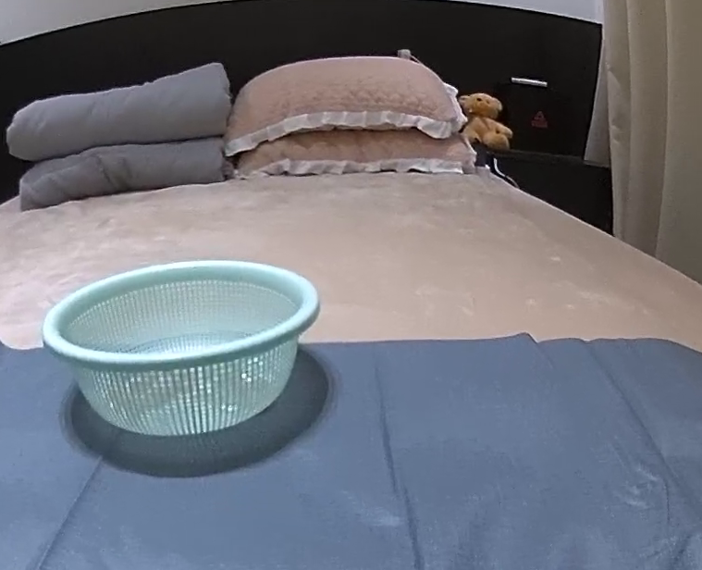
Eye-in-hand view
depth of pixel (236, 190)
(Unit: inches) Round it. 53
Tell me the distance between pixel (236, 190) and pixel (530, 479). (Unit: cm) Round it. 113
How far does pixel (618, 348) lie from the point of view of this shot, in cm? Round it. 50
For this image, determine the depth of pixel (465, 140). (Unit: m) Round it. 1.59
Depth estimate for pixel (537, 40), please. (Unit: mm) 1892
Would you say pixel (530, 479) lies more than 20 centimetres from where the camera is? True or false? true
